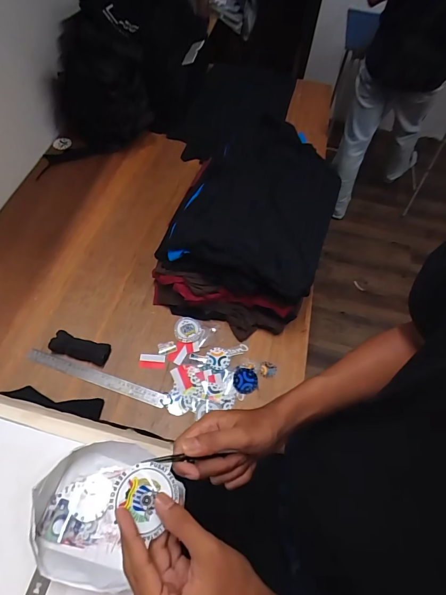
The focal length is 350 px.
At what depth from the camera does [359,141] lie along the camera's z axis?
5.813ft

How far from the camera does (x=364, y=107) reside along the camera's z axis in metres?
1.63

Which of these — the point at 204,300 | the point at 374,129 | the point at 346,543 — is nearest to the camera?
the point at 346,543

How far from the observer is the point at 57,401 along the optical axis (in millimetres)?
721

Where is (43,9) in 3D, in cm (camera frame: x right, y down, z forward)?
(-54.6, -87.7, 105.0)

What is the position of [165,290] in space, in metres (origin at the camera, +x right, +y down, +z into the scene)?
(-0.136, -0.017, 0.820)

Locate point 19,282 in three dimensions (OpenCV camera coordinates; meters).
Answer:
(-0.518, -0.039, 0.878)

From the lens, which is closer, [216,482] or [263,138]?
[216,482]

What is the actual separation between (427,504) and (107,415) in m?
0.59

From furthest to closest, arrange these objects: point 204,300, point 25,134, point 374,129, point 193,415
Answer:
point 374,129, point 25,134, point 204,300, point 193,415

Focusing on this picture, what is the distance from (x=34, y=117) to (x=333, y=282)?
4.945ft

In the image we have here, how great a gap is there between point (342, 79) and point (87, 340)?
194.3cm

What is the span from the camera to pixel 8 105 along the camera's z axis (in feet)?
3.25

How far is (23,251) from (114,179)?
32.4cm

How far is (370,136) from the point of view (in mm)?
1768

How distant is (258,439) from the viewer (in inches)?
14.47

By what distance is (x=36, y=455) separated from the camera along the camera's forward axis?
51.8cm

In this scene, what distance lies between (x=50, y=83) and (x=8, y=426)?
1.03 m

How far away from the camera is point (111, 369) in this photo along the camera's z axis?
0.77 m

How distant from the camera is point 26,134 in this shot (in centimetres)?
105.1

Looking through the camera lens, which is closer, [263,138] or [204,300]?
[204,300]

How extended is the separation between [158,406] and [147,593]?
0.46m

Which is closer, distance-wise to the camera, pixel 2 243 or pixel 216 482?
pixel 216 482
